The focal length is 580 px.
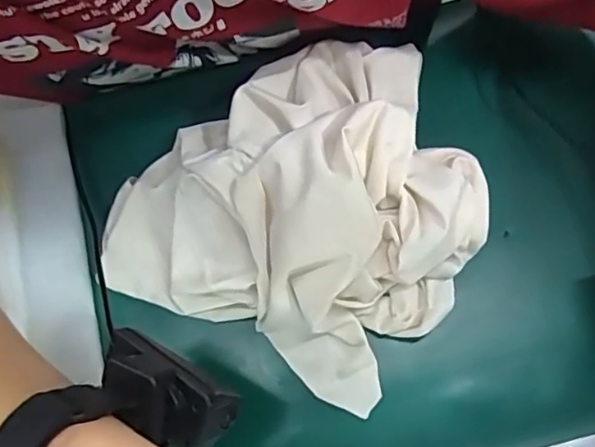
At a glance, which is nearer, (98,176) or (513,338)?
(513,338)

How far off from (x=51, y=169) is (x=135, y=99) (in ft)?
0.25

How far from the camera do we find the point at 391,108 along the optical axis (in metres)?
0.33

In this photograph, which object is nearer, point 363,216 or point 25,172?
point 363,216

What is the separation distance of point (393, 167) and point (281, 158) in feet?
0.21

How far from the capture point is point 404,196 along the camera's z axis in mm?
327

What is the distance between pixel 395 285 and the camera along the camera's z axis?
1.105 feet

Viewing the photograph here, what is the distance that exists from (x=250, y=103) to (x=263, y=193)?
0.06 meters

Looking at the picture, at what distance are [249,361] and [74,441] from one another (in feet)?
0.49

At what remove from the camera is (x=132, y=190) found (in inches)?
14.67

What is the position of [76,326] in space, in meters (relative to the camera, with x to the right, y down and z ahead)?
(-0.139, 0.065, 0.368)

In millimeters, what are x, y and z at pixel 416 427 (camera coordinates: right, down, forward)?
(69, 118, 333)

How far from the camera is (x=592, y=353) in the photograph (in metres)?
0.34

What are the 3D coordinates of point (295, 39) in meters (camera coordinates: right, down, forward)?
(-0.001, -0.122, 0.380)

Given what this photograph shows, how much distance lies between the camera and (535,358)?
1.127 feet

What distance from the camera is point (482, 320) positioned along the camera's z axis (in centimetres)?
35.8

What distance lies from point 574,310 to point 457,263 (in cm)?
8.4

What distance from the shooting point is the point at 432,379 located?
345mm

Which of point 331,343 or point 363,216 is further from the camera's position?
point 331,343

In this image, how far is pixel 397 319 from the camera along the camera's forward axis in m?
0.33

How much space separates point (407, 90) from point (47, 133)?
0.24 meters

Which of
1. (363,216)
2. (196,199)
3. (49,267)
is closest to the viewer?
(363,216)

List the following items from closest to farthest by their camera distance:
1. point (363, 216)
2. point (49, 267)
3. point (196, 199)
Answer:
1. point (363, 216)
2. point (196, 199)
3. point (49, 267)
